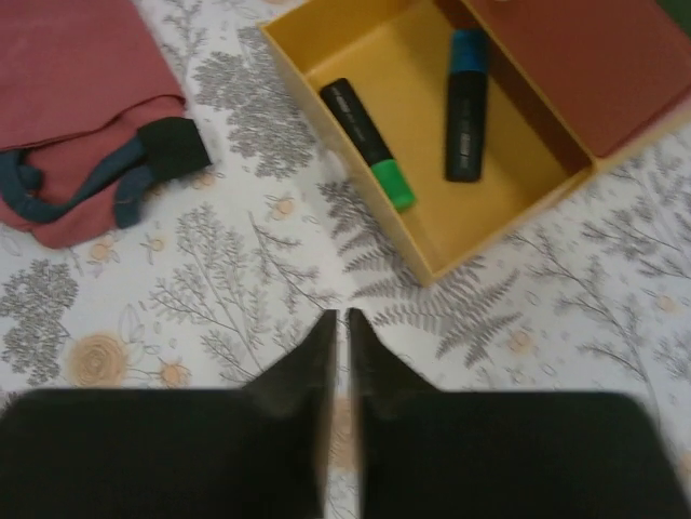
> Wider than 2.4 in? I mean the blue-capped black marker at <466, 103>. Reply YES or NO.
NO
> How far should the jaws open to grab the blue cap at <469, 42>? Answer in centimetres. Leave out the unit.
2.4
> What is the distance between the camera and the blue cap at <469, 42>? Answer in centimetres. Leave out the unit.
28.7
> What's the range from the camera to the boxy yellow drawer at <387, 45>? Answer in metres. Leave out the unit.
0.313
